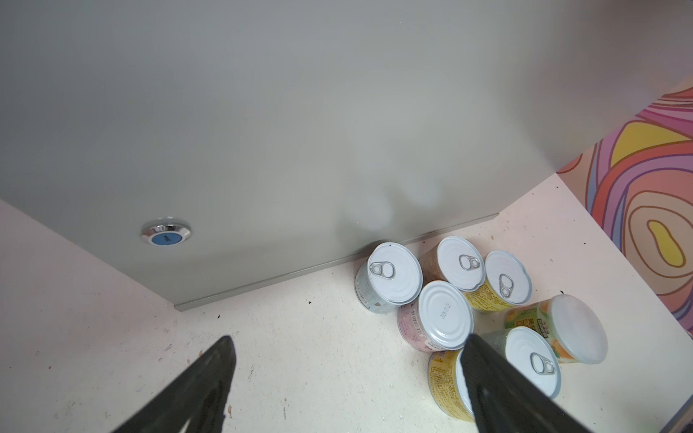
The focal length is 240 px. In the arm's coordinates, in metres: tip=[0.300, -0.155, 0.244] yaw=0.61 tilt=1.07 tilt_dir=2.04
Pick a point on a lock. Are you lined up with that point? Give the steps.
Lock: at (166, 233)
Spot straight below the gripper: (296, 375)
Offset right in the picture ≈ -0.103 m
Offset up in the picture ≈ 0.067 m
Picture right, in the arm's axes = (cos(yaw), sin(yaw)) = (cos(0.61), sin(0.61)) = (0.820, 0.573)
Picture up, in the arm's axes = (-sin(yaw), cos(yaw)) = (-0.573, 0.820)
Move = offset right * picture right + offset up * picture up = -0.103 * (0.820, 0.573) + 0.067 * (-0.573, 0.820) = (-0.123, -0.004) m
Target = tip + move = (0.300, -0.155) + (-0.123, -0.004) = (0.177, -0.159) m
Distance to move = sqrt((-0.123)^2 + (-0.004)^2) = 0.123 m
Lined up (within 0.02 m)? 0.123 >= 0.02, so no
